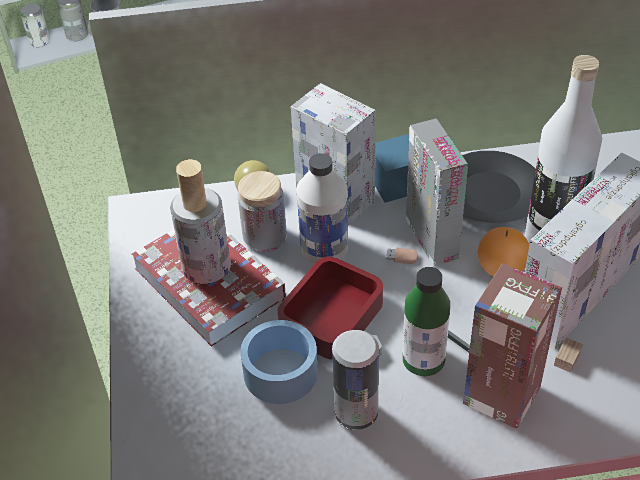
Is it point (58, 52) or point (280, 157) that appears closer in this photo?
point (280, 157)

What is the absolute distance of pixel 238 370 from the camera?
1.28 meters

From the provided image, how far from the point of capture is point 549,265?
3.925 ft

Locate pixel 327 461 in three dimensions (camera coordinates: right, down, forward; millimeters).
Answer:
(9, 260, 1184)

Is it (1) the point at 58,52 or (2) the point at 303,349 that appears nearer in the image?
(2) the point at 303,349

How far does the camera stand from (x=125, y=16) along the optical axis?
1.65m

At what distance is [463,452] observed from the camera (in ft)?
3.89

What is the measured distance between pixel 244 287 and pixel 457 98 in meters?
0.73

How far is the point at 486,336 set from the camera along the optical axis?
44.10 inches

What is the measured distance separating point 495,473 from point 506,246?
1.016 feet

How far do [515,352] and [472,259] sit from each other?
30.1 centimetres

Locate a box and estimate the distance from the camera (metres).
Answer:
(590, 243), 1.185 metres

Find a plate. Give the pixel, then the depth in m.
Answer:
(497, 186), 1.488 m

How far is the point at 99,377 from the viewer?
180.3 centimetres

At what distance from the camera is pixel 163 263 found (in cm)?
136.8

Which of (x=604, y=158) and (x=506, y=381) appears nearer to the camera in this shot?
(x=506, y=381)

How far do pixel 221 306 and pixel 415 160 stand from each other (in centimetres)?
32.1

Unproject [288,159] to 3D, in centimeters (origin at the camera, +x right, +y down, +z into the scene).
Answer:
(-6.0, -15.4, 192.4)

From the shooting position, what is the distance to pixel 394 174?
4.734ft
